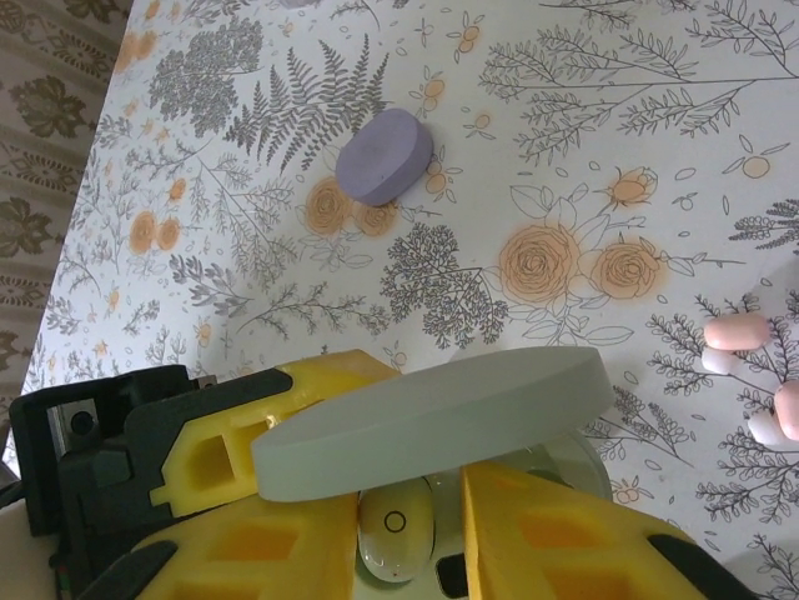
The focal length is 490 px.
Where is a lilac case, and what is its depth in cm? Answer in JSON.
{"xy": [383, 155], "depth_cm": 27.3}
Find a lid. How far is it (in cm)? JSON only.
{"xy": [431, 419], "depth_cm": 6.4}
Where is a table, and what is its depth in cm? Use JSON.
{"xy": [562, 150], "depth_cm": 24.6}
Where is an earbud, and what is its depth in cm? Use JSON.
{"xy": [393, 536], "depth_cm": 9.1}
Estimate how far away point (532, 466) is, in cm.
9.4
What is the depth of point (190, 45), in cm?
44.4
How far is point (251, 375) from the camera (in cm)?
10.8
